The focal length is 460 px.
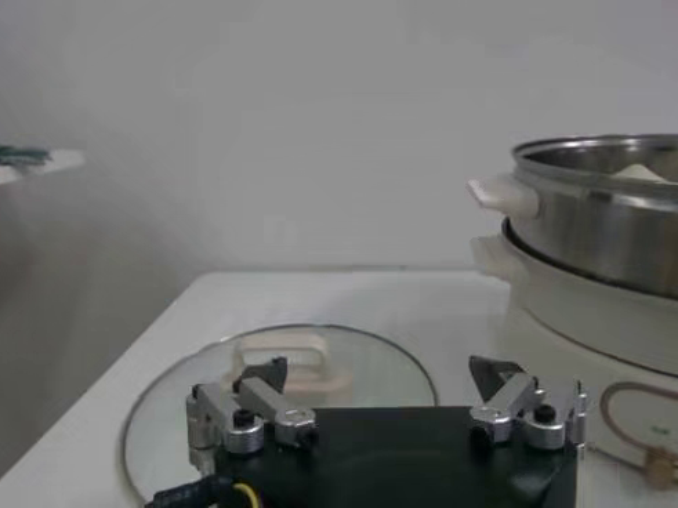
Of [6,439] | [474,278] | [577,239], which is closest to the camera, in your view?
[577,239]

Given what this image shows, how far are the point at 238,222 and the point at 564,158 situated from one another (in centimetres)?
49.2

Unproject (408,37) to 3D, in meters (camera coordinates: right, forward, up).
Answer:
(0.095, 0.625, 0.296)

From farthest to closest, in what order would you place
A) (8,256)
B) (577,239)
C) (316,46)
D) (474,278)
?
1. (8,256)
2. (474,278)
3. (316,46)
4. (577,239)

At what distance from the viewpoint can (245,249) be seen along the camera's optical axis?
764 millimetres

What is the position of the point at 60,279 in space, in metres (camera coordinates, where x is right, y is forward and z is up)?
(-0.502, 0.830, -0.046)

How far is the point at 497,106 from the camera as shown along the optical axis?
2.106 ft

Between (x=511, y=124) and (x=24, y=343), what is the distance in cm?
96.0

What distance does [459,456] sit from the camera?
14.1 cm

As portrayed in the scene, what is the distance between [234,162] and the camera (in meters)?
0.72

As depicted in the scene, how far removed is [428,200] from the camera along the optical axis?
70.0 cm

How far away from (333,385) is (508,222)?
0.708ft

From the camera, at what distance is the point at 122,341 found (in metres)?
0.86

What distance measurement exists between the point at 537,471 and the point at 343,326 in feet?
1.41

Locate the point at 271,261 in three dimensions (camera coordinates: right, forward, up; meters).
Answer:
(-0.112, 0.765, -0.013)

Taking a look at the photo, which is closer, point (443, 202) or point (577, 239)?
point (577, 239)

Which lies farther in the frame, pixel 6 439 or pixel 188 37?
pixel 6 439

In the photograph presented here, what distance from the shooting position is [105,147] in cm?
73.2

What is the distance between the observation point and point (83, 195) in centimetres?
76.7

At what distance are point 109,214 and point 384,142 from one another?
47.2 cm

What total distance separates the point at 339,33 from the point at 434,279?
0.38 metres

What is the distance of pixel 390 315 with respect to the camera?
59.3 centimetres
